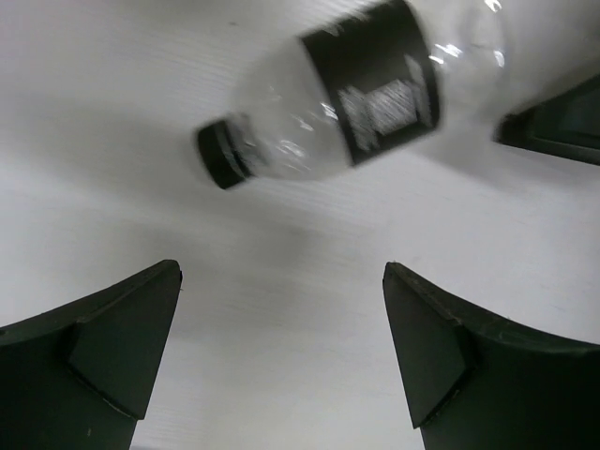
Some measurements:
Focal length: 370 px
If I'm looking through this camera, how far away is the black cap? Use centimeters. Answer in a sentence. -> I'd estimate 16.3cm.
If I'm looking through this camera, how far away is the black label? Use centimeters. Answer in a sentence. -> I'd estimate 13.8cm.
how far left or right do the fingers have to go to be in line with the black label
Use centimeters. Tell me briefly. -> Should be 3.3cm to the right.
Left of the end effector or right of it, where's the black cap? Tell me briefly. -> Left, no doubt.
